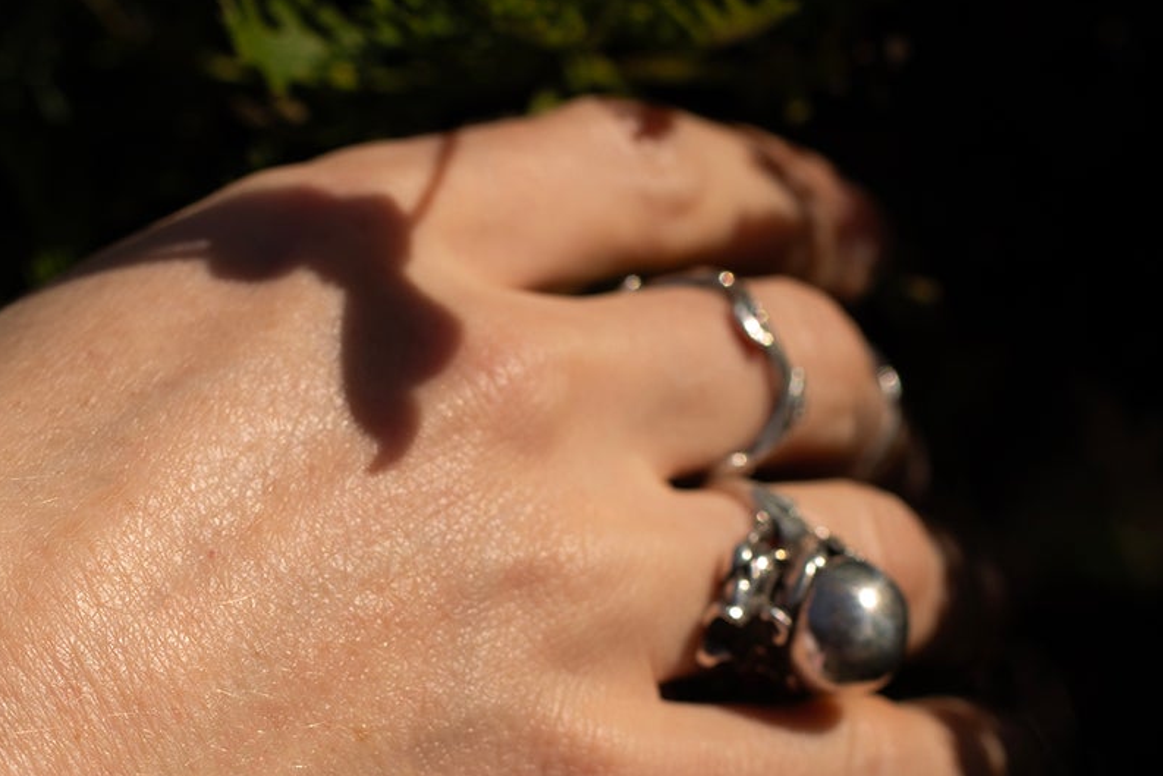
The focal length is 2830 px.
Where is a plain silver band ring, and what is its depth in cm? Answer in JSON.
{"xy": [758, 341], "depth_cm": 25.6}
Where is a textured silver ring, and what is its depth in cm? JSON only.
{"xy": [804, 612], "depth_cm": 24.6}
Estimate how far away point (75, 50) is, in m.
0.300
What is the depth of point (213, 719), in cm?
22.7
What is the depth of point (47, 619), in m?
0.225
